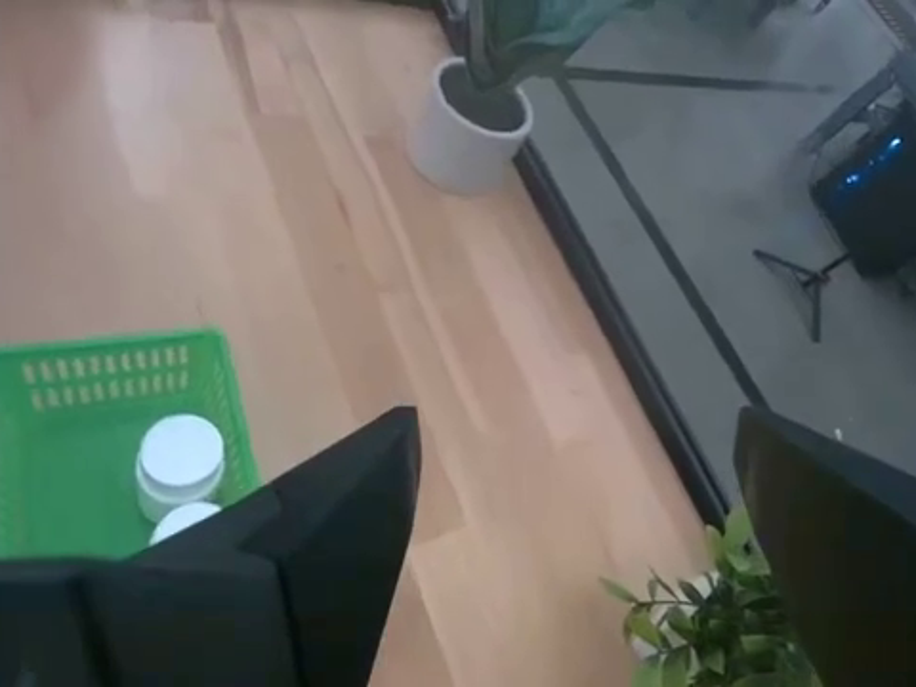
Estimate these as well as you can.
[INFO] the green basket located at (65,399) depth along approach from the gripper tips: 21.0cm.
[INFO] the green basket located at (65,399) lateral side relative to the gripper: Left.
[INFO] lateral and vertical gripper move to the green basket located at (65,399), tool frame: Left: 25.7cm; down: 9.3cm.
